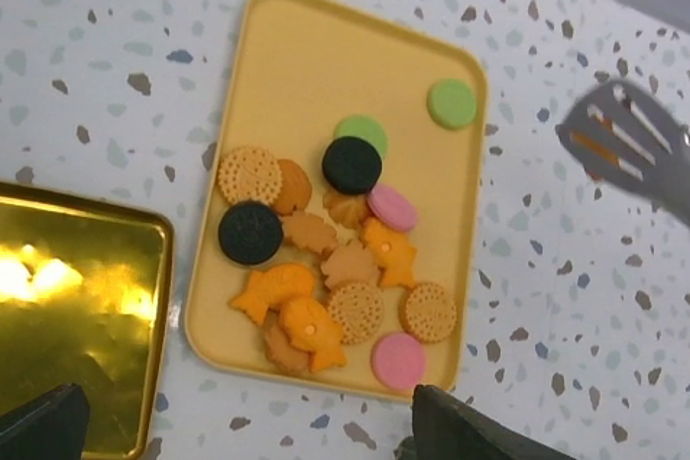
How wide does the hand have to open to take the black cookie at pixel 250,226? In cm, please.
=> ~4.5cm
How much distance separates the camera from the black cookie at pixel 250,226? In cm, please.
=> ~39.8cm
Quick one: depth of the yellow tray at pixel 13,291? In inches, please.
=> ~14.6in
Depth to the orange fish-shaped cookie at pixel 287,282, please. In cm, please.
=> ~40.5cm
